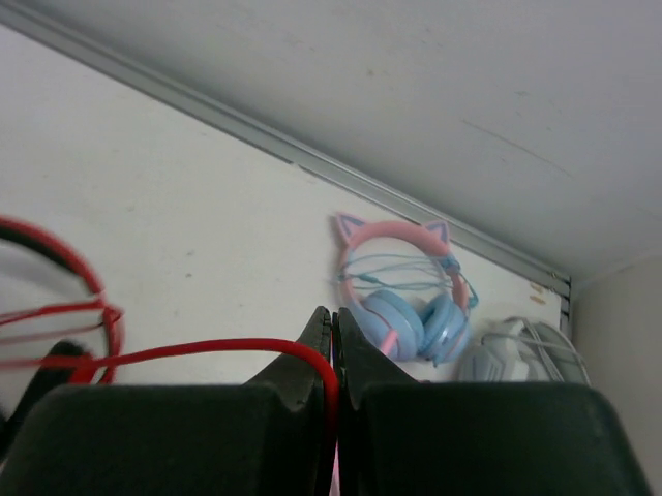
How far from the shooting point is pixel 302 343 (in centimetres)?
10.4

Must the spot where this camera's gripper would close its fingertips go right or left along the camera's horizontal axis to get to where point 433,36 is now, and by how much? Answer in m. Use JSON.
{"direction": "right", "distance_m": 0.110}

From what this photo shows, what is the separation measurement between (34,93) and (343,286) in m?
0.451

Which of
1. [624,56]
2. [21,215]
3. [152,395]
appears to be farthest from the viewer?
[21,215]

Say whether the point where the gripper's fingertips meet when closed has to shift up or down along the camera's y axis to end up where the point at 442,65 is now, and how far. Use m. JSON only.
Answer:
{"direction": "up", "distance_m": 0.240}

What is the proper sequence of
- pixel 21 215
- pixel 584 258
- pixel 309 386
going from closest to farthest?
pixel 309 386 < pixel 21 215 < pixel 584 258

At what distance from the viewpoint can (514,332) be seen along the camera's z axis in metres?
0.517

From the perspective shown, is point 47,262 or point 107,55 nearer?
point 47,262

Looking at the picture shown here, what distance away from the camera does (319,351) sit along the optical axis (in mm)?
97

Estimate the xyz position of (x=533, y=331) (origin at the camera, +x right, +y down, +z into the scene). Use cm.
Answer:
(25.9, 10.6, 53.0)

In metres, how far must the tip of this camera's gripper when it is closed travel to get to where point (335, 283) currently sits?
0.388

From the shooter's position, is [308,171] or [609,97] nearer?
[609,97]

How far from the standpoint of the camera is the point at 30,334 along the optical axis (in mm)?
405

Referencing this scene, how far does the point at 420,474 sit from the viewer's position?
30 millimetres

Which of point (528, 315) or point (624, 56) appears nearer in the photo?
point (624, 56)

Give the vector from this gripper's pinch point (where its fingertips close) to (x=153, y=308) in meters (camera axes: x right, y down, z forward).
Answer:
(-0.202, 0.041, 0.303)

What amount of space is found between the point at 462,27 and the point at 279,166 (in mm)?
285

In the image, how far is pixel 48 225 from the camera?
44.7 cm

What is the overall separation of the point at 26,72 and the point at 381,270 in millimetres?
517

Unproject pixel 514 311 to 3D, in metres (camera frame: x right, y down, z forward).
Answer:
(0.272, 0.093, 0.617)

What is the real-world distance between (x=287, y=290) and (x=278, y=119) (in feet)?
0.890

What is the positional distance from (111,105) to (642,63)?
2.014 ft

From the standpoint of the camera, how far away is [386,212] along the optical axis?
609mm

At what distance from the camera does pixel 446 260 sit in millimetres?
574

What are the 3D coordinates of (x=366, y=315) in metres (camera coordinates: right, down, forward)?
(0.035, 0.075, 0.470)

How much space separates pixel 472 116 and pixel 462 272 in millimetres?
225

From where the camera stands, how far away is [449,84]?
0.488m
